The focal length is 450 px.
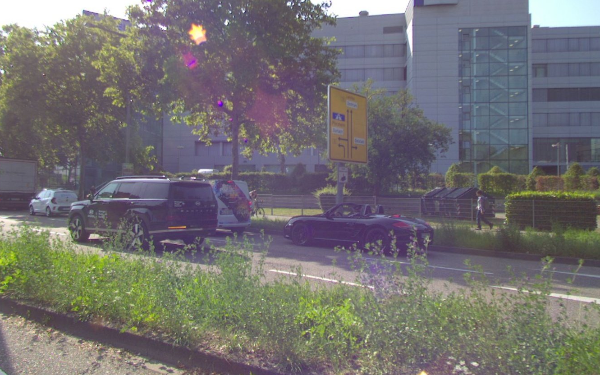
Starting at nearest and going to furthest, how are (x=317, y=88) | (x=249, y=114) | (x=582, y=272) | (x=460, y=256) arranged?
(x=582, y=272) → (x=460, y=256) → (x=317, y=88) → (x=249, y=114)

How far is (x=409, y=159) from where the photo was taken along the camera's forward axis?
95.6ft

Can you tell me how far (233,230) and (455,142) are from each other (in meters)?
25.7

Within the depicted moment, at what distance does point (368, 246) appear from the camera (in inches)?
446

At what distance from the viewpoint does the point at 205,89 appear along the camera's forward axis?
1674 cm

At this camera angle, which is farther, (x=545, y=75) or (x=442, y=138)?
(x=545, y=75)

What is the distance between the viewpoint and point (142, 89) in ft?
64.3

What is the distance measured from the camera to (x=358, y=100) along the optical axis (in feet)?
57.7

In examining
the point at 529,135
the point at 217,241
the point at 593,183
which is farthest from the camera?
the point at 529,135

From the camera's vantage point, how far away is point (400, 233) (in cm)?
1071

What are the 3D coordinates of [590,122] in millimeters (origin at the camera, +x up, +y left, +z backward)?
(9432, -42912, -69722)

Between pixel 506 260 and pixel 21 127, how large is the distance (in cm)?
2825

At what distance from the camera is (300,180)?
40610mm

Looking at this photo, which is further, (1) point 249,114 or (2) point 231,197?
(1) point 249,114

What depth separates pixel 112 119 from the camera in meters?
33.7

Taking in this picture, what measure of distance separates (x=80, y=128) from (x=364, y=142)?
777 inches

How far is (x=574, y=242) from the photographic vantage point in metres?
11.1

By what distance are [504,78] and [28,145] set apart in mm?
63249

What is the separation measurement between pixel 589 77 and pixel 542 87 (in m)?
6.69

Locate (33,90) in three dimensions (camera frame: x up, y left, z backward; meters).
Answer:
(5.67, 16.04, -25.89)

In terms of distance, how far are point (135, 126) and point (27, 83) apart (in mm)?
6967

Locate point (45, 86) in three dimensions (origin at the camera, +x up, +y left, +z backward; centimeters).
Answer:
(645, 1674, -2830)

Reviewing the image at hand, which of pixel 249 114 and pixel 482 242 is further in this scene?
pixel 249 114
